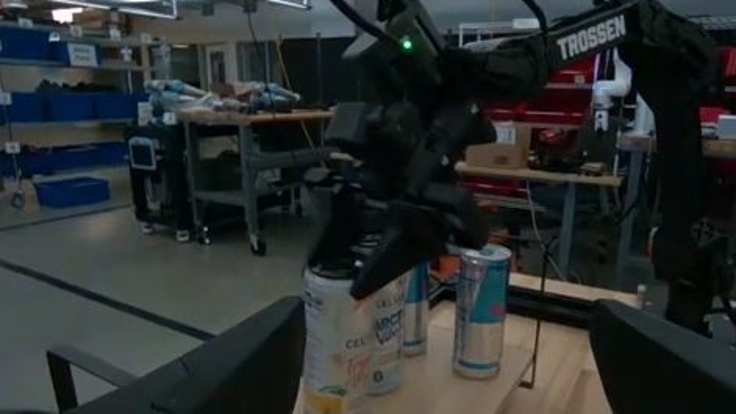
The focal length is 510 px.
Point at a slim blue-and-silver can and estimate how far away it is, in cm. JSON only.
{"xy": [483, 274], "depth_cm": 50.1}
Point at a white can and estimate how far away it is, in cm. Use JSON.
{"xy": [338, 319], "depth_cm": 39.5}
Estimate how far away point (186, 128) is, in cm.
362.4
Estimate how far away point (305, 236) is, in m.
4.080
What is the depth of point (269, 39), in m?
5.127
